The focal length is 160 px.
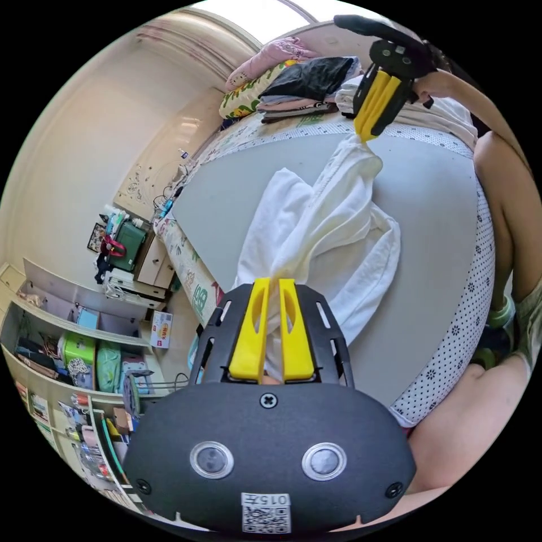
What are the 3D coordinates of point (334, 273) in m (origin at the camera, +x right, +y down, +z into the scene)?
(0.089, -0.004, 0.219)

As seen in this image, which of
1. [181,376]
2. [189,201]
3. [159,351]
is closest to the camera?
[189,201]

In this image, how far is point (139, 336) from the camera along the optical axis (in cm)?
188.5

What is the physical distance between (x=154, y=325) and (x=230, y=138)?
2.098m

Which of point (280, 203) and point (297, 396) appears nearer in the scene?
point (297, 396)

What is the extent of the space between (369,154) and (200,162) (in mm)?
1684

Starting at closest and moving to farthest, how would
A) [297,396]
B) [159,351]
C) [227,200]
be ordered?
[297,396] → [227,200] → [159,351]

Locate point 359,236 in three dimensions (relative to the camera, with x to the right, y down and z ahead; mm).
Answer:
(123, -56, 202)

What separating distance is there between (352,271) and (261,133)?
2.764 feet

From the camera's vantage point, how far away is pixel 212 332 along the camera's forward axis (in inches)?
3.02

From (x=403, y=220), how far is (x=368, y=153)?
0.127 meters

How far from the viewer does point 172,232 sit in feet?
3.061

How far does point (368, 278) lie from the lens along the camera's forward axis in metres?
0.182

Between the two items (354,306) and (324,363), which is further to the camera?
(354,306)

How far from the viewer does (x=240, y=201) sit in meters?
0.452

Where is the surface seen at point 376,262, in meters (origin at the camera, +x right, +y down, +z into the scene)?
(0.135, -0.018, 0.180)

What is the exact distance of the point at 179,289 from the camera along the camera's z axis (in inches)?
69.65

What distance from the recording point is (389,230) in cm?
17.7

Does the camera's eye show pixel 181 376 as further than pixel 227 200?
Yes

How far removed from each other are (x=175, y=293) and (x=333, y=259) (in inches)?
82.90

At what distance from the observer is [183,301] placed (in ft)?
5.396

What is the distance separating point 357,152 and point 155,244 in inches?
73.95

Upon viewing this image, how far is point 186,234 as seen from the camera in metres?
0.672
